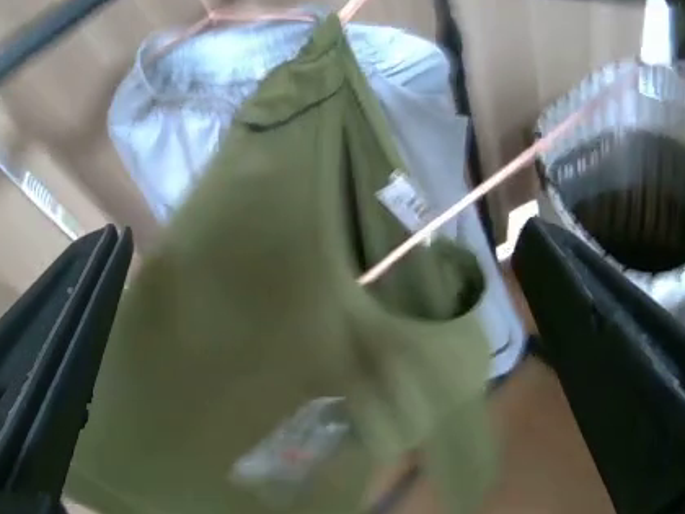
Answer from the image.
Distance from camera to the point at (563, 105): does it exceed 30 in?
yep
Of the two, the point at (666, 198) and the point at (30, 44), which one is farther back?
The more distant is the point at (666, 198).
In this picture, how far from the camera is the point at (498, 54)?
Maybe 45.2 in.
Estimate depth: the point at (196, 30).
Depth: 22.2 in.
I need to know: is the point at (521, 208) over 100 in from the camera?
nope
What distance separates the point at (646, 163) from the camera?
About 51.6 in.
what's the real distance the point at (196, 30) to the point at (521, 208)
I get 44.5 in.
